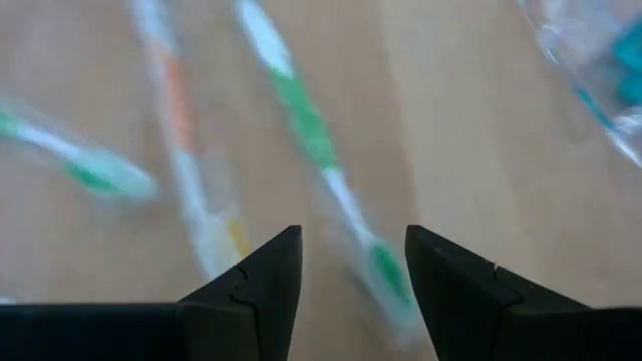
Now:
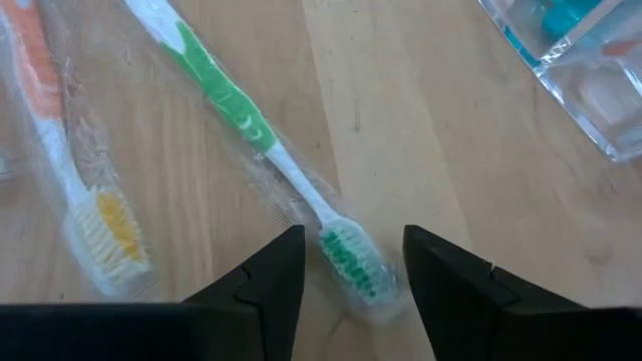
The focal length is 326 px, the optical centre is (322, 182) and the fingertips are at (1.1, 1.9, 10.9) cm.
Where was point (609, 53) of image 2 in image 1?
out of view
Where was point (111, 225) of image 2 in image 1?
[236, 245]
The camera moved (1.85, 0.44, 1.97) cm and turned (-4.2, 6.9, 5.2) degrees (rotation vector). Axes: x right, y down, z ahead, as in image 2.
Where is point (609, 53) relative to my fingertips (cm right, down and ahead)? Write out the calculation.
In image 1: out of view, so can't triangulate
Depth ≈ 16.5 cm
Right of the camera ≈ 14.7 cm
Down from the camera ≈ -6.6 cm
From the fingertips = (right, down, depth) − fingertips = (14.7, -6.6, 16.5) − (1.1, 1.9, 10.9) = (13.6, -8.5, 5.6) cm
Is that point where the fingertips would close? no
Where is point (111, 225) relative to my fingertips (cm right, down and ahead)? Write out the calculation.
In image 1: (236, 245)
Lens distortion: small
Without the rotation = (236, 245) rotated by (4.2, -6.9, -5.2) degrees = (199, 232)
Disparity in x = 199 − 111 = 88 px
Pixels from centre = 199 − 322 = -123 px
Depth = (focal length × move right − pixels from centre × move ahead) / disparity = (326 × 1.85 − (-123) × 1.97) / 88 = (603.1 − (-242.31)) / 88 = 845.41 / 88 = 9.6 cm
Right of the camera = (x − centre x) × depth / focal length = (111 − 322) × 9.6 / 326 = -6.2 cm
Down from the camera = (y − centre y) × depth / focal length = (225 − 182) × 9.6 / 326 = 1.3 cm
From the fingertips = (right, down, depth) − fingertips = (-6.2, 1.3, 9.6) − (1.1, 1.9, 10.9) = (-7.3, -0.6, -1.3) cm
Is that point where the fingertips would close? no
